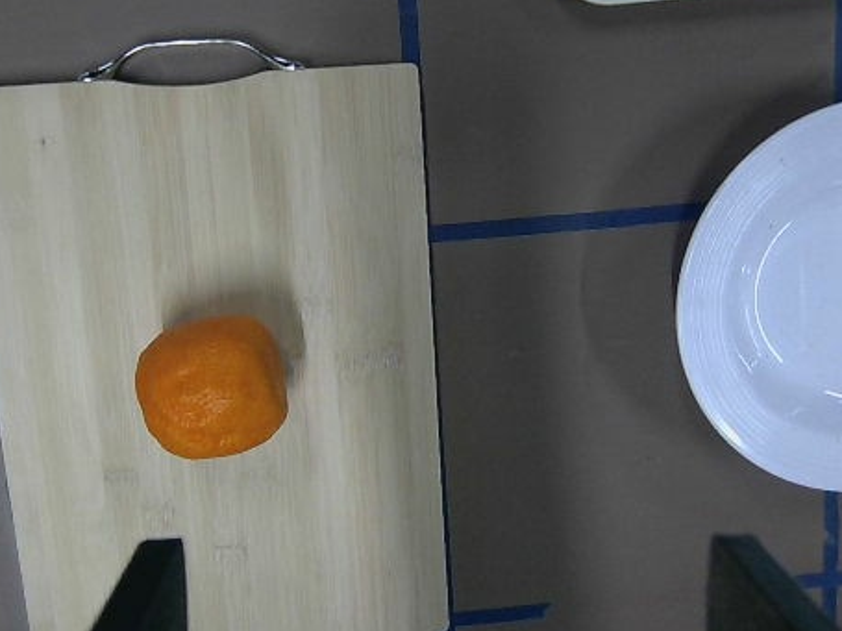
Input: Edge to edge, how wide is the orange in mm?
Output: 71
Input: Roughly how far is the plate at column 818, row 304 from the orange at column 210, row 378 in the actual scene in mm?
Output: 344
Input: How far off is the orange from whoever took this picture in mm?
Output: 412
